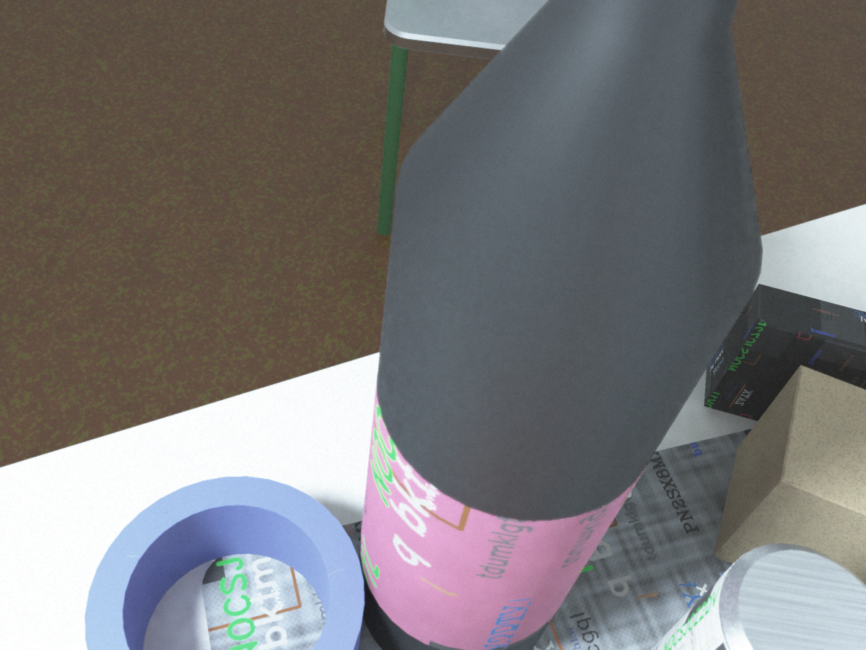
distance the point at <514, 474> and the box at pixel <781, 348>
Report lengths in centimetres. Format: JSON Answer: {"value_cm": 24.7}
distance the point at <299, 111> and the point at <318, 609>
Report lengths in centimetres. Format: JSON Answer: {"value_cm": 168.7}
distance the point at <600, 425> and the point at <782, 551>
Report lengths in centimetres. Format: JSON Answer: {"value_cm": 10.5}
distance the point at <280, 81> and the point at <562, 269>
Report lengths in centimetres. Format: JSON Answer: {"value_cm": 193.5}
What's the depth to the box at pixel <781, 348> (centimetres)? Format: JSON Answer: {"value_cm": 41.1}
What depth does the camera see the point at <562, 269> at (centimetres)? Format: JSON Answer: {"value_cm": 16.8}
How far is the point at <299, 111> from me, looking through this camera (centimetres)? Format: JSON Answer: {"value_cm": 192.2}
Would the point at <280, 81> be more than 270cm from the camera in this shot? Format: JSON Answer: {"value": false}
